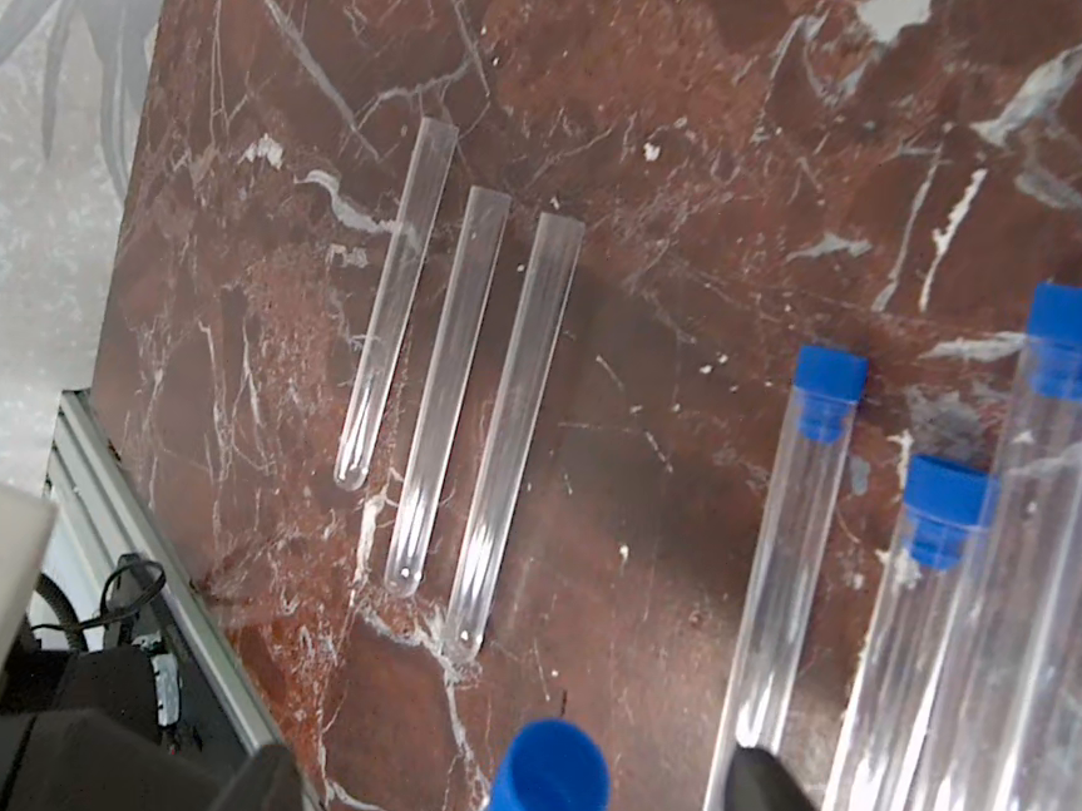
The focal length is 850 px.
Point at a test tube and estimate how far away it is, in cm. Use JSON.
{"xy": [436, 139], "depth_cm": 33.6}
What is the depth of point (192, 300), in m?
0.522
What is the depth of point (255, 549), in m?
0.435
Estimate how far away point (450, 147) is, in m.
0.334
